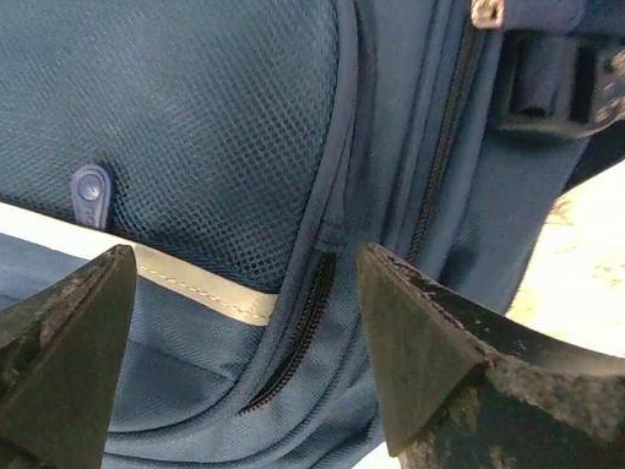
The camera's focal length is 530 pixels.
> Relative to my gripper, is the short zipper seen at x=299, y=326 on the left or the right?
Right.
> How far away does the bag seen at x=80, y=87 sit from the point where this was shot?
Roughly 17.0cm.
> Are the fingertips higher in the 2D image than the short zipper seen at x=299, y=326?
Yes.
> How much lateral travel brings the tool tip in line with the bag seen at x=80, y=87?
5.3cm to the left, more or less.
